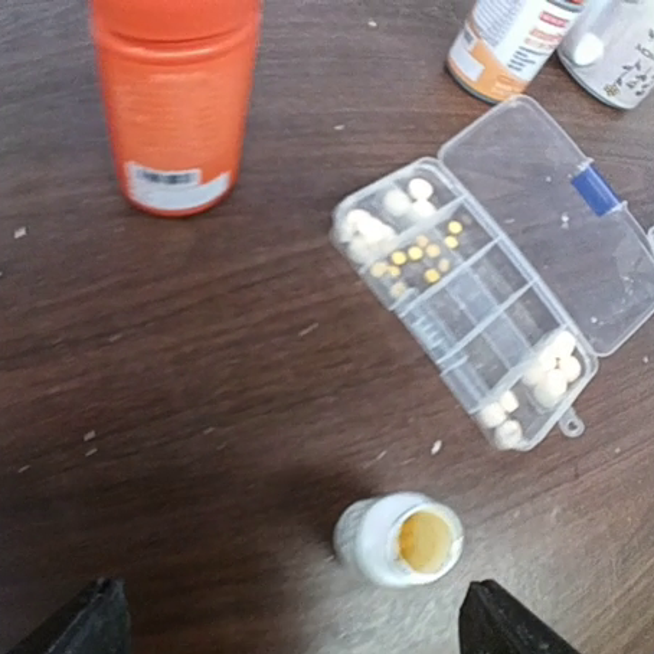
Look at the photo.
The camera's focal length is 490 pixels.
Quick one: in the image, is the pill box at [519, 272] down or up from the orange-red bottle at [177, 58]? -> Down.
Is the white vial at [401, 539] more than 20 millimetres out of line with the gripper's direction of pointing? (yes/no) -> Yes.
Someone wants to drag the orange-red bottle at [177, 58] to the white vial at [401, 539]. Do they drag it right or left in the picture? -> Right.
